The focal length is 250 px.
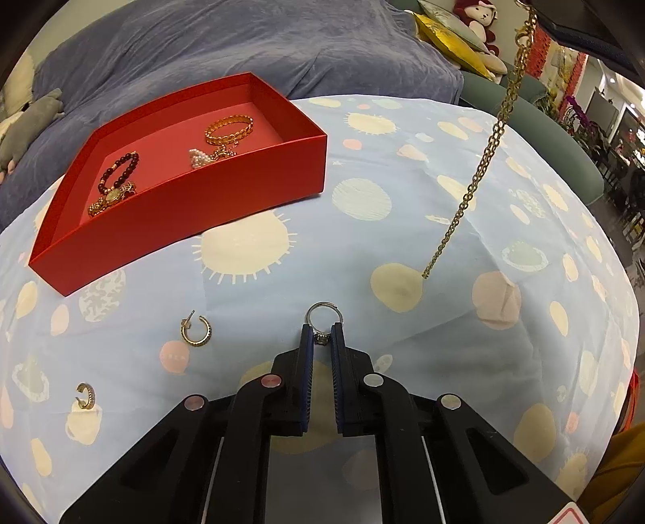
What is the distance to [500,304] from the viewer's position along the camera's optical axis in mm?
145

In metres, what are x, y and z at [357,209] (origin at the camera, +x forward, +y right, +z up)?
(0.182, 0.025, 0.046)

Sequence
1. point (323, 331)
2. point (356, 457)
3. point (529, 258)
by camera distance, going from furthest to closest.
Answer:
point (529, 258), point (323, 331), point (356, 457)

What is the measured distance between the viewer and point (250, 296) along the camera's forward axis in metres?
0.137

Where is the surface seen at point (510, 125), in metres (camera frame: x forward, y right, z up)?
(0.625, 0.706, 0.552)

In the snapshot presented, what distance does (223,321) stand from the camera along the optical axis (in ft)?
0.418

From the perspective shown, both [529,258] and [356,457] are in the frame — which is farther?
[529,258]

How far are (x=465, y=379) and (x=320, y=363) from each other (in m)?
0.085

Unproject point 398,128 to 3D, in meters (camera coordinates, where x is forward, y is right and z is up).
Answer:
(0.272, 0.095, 0.182)

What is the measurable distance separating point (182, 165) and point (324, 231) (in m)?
0.165

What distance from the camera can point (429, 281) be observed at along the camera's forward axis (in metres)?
0.152

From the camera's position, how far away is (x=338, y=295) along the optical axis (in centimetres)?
14.2

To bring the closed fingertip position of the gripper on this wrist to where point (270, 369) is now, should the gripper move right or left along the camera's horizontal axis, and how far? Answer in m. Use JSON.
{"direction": "left", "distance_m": 0.027}

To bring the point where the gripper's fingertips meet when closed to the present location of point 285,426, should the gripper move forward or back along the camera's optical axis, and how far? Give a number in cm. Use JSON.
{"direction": "back", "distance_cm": 6.5}

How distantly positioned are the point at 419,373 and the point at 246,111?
33.7 cm

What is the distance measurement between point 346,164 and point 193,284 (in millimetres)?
164

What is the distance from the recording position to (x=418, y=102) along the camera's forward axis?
1.141 feet

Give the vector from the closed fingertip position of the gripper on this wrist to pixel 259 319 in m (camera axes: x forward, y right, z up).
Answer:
(0.000, -0.035, 0.009)

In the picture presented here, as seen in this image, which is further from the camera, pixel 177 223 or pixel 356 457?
pixel 177 223

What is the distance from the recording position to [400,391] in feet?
0.235

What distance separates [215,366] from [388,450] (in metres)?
0.097

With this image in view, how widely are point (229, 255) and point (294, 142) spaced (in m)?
0.081

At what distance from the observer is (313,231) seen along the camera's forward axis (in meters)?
0.166

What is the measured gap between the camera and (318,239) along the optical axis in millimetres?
163

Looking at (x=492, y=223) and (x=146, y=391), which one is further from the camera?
(x=492, y=223)

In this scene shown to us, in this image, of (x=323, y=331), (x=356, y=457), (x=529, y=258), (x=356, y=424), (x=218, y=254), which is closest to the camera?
(x=356, y=424)

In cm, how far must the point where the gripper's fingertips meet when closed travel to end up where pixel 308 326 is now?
1.7
